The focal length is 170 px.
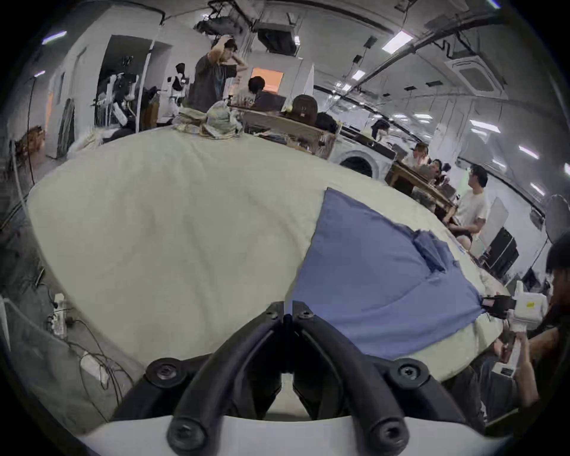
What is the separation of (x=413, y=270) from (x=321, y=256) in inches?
9.00

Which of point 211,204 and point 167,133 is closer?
point 211,204

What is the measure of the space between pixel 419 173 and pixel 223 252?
228.2 centimetres

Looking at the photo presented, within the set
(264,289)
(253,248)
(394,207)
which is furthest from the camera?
(394,207)

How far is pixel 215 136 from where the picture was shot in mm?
606

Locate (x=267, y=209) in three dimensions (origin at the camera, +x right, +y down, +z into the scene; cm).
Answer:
(-3.3, -3.5, 30.4)

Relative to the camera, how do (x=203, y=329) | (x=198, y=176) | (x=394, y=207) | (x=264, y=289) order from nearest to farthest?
(x=203, y=329), (x=264, y=289), (x=198, y=176), (x=394, y=207)

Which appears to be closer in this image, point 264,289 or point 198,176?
point 264,289

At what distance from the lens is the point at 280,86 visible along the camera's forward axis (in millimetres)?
4453

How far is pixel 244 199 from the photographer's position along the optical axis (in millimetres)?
305

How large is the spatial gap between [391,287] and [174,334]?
29.9 centimetres

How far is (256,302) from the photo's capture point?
167mm

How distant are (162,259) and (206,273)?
0.190ft

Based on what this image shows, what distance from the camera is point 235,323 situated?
14.3 centimetres

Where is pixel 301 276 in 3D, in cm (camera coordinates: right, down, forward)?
(2.1, 6.1, 20.9)

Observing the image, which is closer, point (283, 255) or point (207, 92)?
point (283, 255)

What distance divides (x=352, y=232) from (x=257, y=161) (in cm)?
36.4

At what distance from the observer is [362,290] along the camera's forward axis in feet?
0.705

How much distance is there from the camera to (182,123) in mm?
616

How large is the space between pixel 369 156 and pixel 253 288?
60.09 inches

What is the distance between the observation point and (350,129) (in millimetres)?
1198

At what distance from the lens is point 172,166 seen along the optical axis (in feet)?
1.066

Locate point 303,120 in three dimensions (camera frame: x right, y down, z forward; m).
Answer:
(0.149, -0.889, 1.200)
